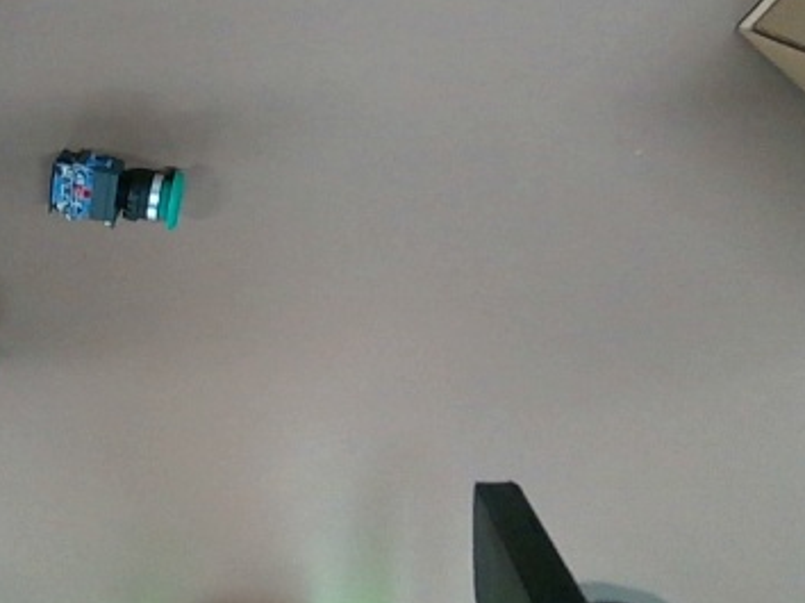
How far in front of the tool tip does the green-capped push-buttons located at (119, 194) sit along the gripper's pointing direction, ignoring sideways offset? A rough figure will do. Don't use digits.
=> three hundred seventy-four millimetres
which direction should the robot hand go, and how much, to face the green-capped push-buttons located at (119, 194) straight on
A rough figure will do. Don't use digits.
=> seventy-nine millimetres left, then seven millimetres up
